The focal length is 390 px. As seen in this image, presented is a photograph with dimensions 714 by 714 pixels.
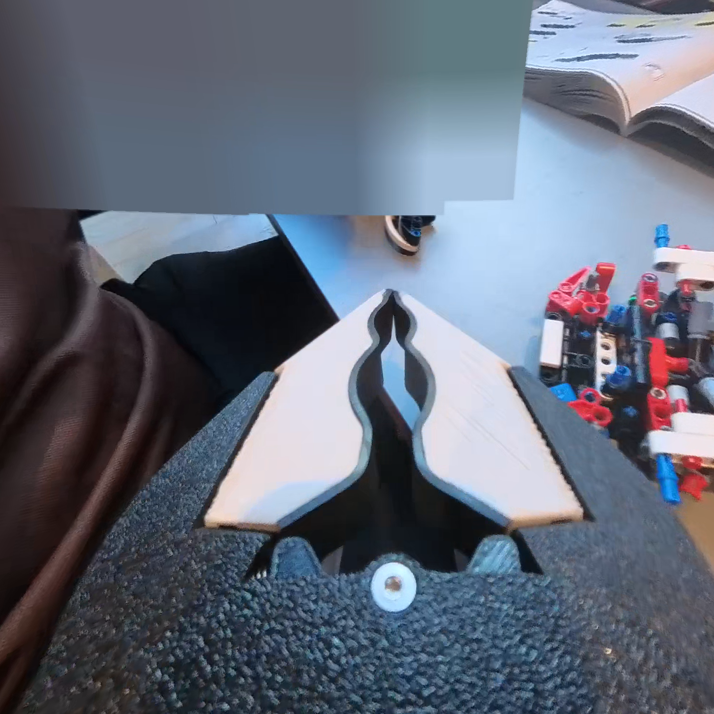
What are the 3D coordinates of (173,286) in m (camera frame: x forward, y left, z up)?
(0.393, 0.171, 0.069)

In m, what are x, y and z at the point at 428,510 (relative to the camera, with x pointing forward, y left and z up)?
(0.075, -0.014, -0.029)

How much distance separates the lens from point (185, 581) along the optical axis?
0.199 feet

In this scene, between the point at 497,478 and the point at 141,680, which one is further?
the point at 497,478

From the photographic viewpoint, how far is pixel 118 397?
0.820 ft

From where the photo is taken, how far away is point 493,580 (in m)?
0.052

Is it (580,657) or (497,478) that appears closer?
(580,657)

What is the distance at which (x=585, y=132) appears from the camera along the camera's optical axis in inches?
11.46

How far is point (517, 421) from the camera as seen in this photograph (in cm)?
8.0

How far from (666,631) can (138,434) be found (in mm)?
257

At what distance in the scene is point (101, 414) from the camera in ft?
0.774

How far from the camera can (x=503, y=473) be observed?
7.0 centimetres

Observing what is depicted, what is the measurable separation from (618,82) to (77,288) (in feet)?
1.324

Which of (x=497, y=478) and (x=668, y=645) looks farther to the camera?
(x=497, y=478)

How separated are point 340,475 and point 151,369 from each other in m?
0.240

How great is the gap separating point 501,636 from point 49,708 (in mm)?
52

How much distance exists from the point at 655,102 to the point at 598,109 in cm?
4.1

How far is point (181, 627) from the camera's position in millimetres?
52

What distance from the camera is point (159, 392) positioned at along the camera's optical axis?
0.274 meters

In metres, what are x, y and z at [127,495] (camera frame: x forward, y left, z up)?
(0.241, 0.126, -0.076)

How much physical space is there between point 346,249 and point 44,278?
0.172 meters
